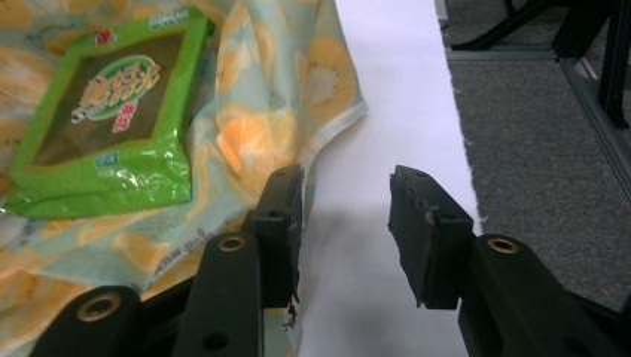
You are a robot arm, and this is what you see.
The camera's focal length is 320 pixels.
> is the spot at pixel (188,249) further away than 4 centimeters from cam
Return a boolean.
True
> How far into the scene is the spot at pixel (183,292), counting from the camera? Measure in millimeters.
68 millimeters.
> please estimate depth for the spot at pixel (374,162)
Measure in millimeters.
176 millimeters.
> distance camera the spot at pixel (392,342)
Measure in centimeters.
12.6 centimeters.
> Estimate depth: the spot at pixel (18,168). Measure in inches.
6.9 inches.
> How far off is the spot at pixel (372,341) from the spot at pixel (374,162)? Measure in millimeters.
88 millimeters.
